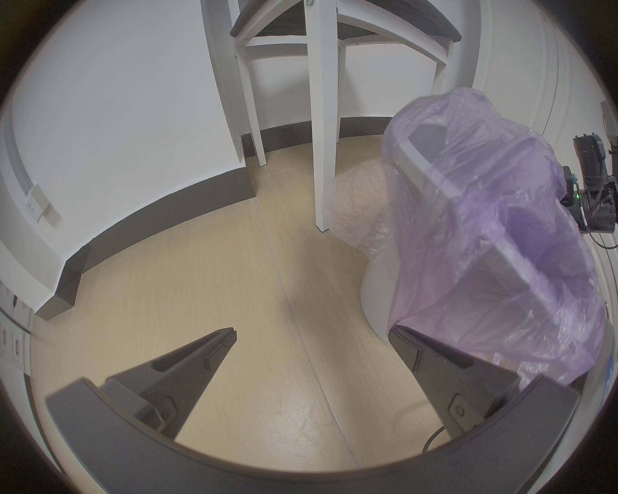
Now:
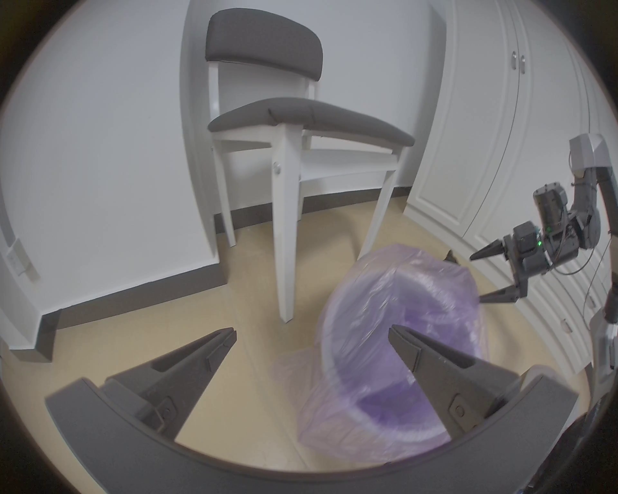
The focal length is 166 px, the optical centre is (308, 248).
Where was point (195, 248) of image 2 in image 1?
[219, 148]
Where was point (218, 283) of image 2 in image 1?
[245, 196]
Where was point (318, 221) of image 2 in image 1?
[358, 146]
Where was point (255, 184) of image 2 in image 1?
[286, 100]
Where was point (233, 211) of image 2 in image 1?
[263, 131]
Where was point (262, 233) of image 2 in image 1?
[296, 153]
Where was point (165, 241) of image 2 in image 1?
[186, 141]
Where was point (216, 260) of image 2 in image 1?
[243, 165]
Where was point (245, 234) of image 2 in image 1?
[277, 155]
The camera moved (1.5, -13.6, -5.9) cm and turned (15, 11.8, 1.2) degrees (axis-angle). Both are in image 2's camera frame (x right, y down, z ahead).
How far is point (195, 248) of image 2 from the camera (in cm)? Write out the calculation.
Match in image 1: (219, 148)
Lens distortion: too large to triangulate
Estimated depth ≈ 37.1 cm
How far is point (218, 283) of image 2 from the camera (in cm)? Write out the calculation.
Match in image 1: (245, 196)
Lens distortion: too large to triangulate
Estimated depth ≈ 46.1 cm
